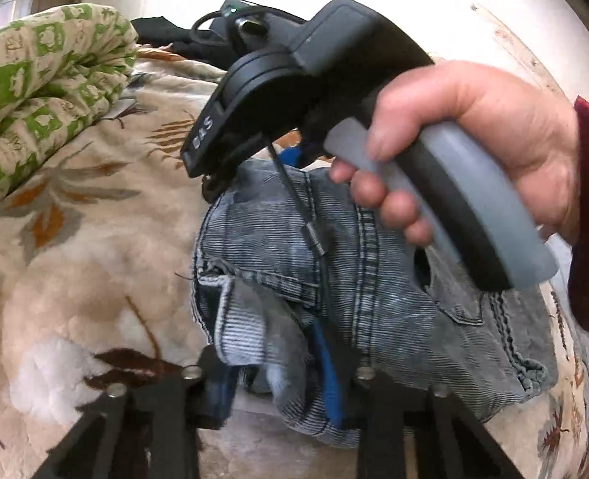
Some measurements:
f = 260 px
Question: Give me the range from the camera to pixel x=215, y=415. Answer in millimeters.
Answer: 61

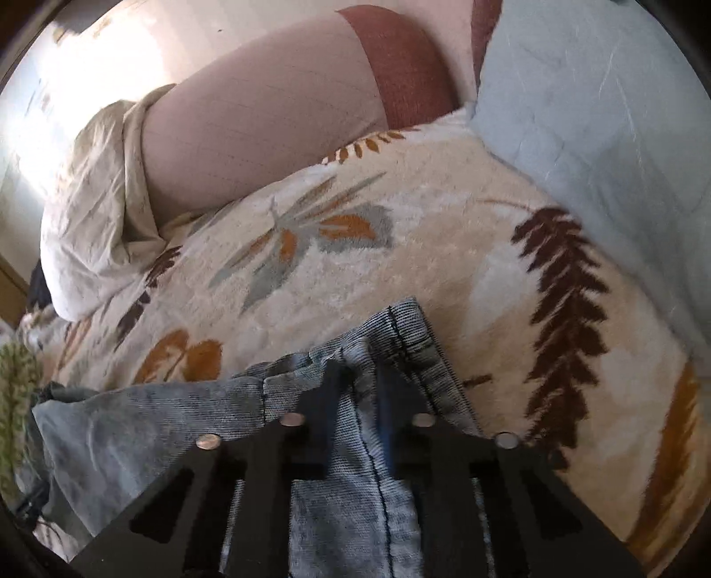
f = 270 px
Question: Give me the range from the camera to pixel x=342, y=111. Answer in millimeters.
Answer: 277

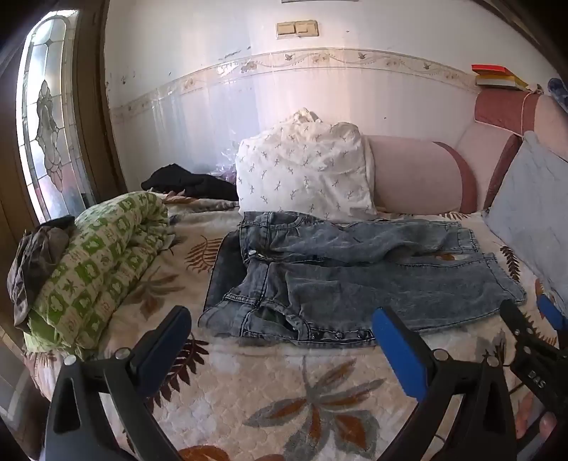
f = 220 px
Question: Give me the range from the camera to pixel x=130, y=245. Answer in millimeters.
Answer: 413

